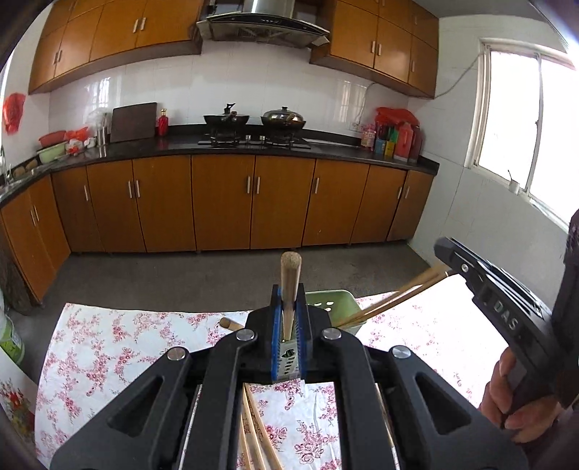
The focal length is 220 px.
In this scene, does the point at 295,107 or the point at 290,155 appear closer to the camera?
the point at 290,155

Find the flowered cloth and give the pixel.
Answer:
[109,347]

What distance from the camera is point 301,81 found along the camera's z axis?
4.914 feet

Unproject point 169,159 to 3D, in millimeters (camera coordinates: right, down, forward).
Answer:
(-669, -426, 1079)

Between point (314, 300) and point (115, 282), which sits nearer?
point (314, 300)

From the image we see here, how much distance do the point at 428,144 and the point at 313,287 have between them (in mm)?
1639

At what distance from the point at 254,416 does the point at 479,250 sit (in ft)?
5.903

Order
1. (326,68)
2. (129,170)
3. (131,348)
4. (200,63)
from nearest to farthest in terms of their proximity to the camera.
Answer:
(131,348), (129,170), (200,63), (326,68)

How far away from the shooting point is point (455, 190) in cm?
142.8

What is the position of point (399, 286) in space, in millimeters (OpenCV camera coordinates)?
(807, 373, 1458)

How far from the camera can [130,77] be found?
109.0 centimetres

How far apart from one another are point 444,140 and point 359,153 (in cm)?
84.3

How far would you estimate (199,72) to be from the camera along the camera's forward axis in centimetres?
126.6

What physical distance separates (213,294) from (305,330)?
1256mm

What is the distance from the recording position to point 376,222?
1709mm

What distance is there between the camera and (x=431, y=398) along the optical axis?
4.2cm

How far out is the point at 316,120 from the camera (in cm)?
170.6

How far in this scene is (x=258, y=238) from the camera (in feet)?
4.980
